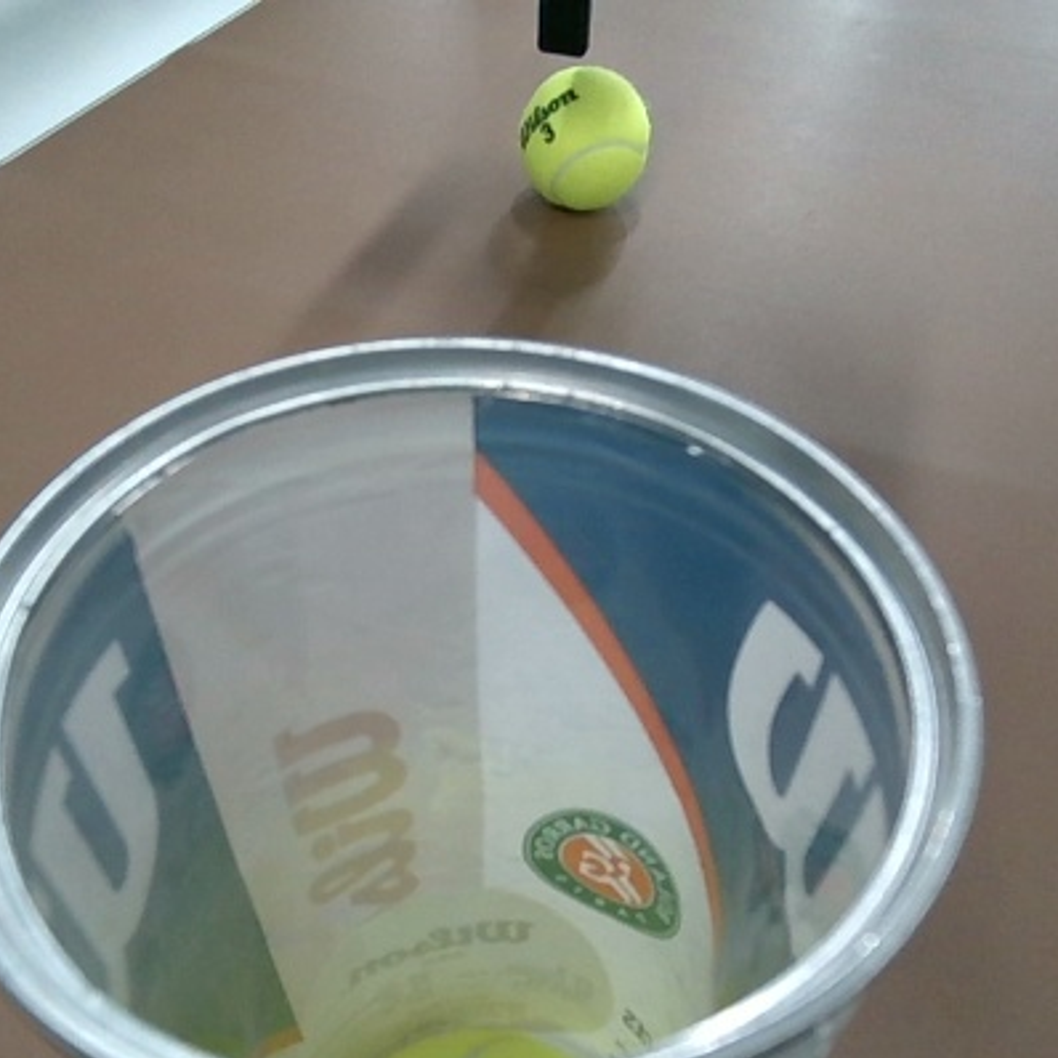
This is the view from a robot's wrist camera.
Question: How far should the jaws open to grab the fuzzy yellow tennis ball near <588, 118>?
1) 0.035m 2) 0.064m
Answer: 2)

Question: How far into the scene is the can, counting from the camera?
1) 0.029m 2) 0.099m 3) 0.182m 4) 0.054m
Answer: 3)

